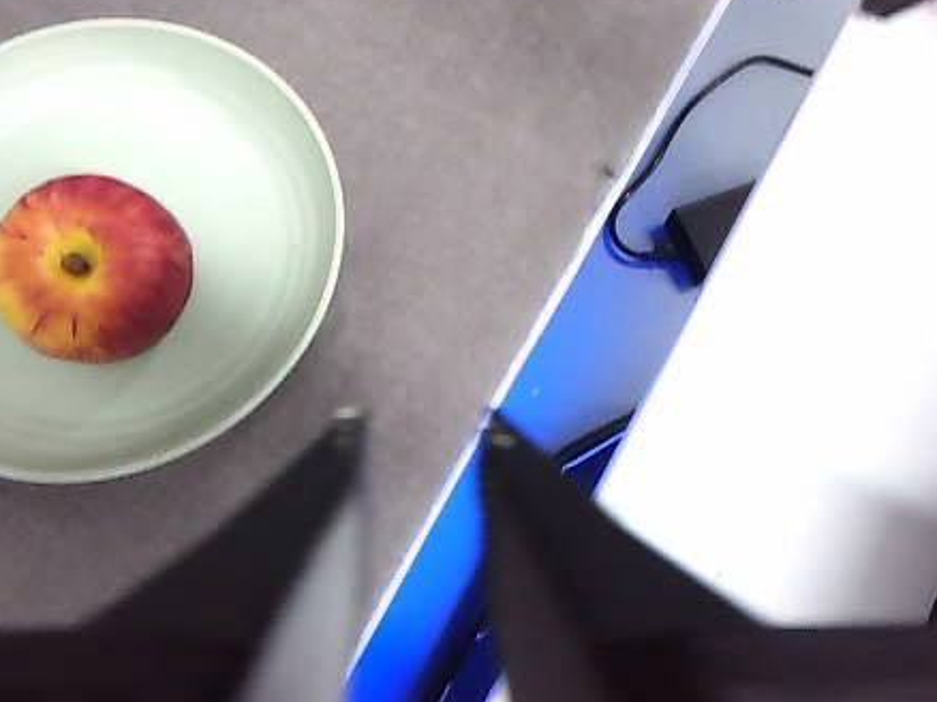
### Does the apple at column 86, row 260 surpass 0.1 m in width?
no

